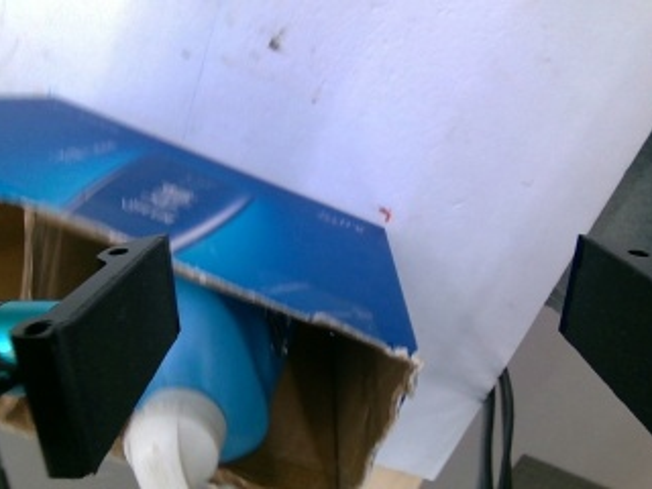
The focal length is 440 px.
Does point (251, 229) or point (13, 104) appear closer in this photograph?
point (251, 229)

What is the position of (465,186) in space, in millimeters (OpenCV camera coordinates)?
(99, -41, 313)

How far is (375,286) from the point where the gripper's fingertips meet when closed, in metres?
0.105

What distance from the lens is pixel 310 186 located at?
31.5 centimetres

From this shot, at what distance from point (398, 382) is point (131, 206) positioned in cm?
13.3

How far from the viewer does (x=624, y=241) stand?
0.389 m

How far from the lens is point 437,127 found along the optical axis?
0.300 metres

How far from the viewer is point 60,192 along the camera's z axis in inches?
6.80

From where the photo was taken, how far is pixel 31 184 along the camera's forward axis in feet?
0.559

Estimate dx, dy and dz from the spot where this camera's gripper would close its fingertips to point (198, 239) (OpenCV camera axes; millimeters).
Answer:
(-64, -10, 71)

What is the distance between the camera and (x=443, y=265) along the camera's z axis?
0.334 m

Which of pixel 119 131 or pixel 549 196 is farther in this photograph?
pixel 549 196

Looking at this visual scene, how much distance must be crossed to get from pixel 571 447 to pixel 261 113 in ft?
4.322

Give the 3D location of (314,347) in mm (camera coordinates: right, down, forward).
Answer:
(-8, 73, 313)

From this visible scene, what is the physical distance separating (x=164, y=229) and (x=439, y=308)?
0.767ft

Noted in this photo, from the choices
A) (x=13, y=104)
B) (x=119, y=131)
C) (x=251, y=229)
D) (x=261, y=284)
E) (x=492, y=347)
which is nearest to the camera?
(x=261, y=284)

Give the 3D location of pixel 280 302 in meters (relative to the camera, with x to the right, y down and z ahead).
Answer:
(-0.017, 0.021, 0.163)

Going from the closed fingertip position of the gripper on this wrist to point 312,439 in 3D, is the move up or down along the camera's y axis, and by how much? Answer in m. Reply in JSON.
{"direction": "down", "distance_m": 0.101}

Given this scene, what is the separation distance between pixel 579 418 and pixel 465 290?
42.58 inches

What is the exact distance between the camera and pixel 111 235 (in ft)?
0.522

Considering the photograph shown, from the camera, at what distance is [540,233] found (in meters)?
0.324

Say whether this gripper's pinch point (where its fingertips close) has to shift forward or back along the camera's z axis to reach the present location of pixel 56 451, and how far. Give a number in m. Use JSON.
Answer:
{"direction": "back", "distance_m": 0.047}

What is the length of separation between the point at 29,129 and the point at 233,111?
4.70 inches

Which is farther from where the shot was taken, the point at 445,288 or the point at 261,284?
the point at 445,288

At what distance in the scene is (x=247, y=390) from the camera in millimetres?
181

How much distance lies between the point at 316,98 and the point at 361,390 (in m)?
0.186

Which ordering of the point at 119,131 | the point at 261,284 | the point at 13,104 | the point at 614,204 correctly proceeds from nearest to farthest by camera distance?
the point at 261,284 → the point at 13,104 → the point at 119,131 → the point at 614,204
